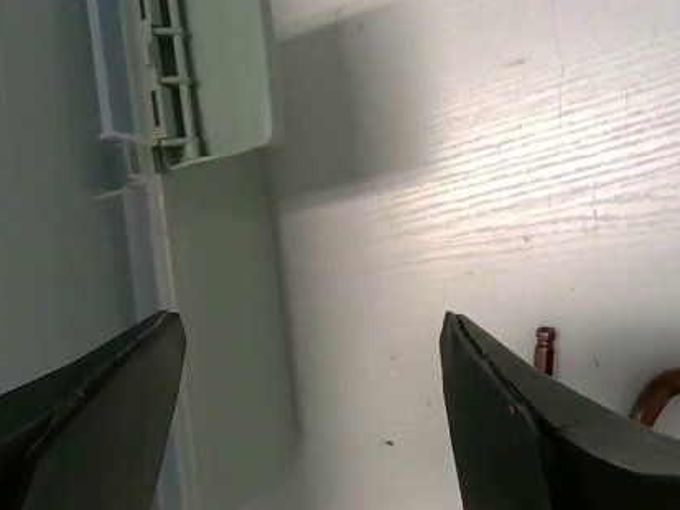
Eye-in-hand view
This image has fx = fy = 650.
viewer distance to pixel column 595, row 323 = 0.284 meters
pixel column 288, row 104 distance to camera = 0.344 meters
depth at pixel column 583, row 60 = 0.282 meters
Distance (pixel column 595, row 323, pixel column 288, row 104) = 0.188 meters
